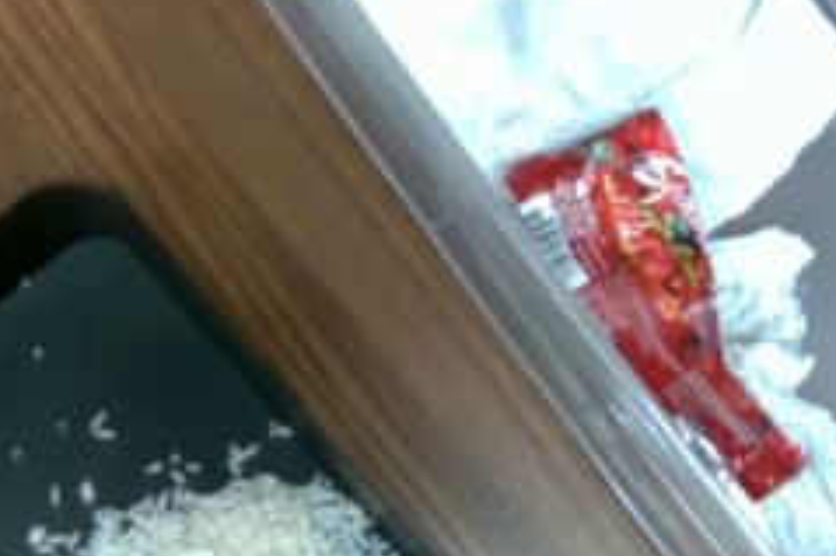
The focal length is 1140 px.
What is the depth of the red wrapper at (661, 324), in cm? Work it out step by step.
True size ~ 11.0 cm
Endpoints: (584, 145), (714, 447)
Size in pixels = sqrt((714 - 584)**2 + (447 - 145)**2) = 329 px
Depth = focal length * true size / size in pixels = 1140 * 11.0 / 329 = 38.1 cm
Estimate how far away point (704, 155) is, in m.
0.401
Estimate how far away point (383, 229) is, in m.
0.404
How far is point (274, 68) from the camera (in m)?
0.398
